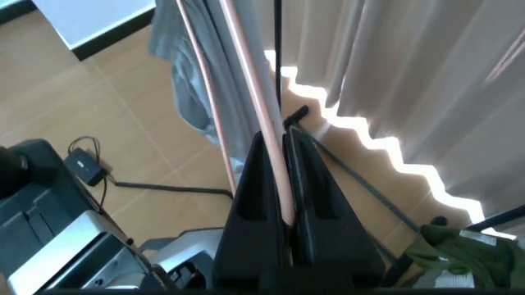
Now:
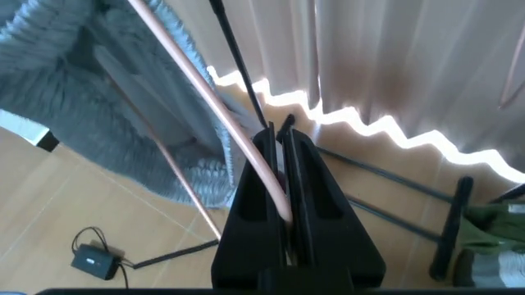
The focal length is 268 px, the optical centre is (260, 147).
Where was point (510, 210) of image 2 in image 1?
[461, 233]
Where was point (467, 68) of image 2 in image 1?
[478, 111]
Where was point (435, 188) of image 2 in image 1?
[410, 216]
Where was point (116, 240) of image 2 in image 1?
[109, 156]
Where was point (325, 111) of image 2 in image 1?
[338, 114]
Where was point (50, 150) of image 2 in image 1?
[81, 59]
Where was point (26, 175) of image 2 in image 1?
[53, 73]
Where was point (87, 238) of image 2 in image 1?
[85, 145]
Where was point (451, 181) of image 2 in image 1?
[427, 215]
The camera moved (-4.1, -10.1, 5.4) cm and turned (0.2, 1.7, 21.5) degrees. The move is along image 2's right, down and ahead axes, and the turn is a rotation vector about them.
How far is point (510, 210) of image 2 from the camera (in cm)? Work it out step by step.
Same point in image 1: (461, 233)
Lens distortion: small
Without the rotation = (461, 233) rotated by (-0.2, -1.7, -21.5) degrees = (466, 156)
Shift in y = 156 - 210 = -54 px
Pixels from centre = 156 - 147 = 9 px
Depth = (focal length * move down - pixels from centre * move ahead) / shift = (268 * (-10.1) - 9 * 5.4) / (-54) = (-2706.8 - 48.6) / (-54) = -2755.4 / (-54) = 51.0 cm
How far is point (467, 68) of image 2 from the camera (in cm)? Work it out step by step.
Same point in image 1: (478, 111)
Lens distortion: small
Without the rotation = (478, 111) rotated by (-0.2, -1.7, -21.5) degrees = (438, 39)
Shift in x = 438 - 467 = -29 px
Pixels from centre = 438 - 260 = 178 px
Depth = (focal length * move right - pixels from centre * move ahead) / shift = (268 * (-4.1) - 178 * 5.4) / (-29) = (-1098.8 - 961.2) / (-29) = -2060 / (-29) = 71.0 cm
